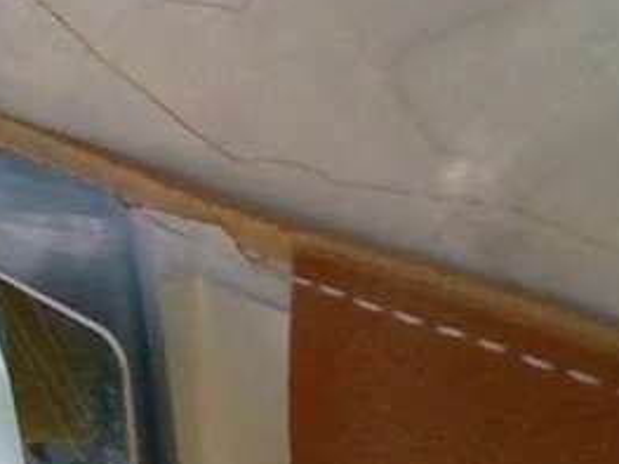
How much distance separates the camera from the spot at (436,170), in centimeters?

6.4 centimeters

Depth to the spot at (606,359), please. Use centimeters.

6.0 centimeters

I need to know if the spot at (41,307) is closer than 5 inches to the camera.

yes

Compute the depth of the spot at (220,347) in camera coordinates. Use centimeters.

7.9 centimeters

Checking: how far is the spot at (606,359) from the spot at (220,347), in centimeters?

3.2 centimeters

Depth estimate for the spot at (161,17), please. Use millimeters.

75 millimeters

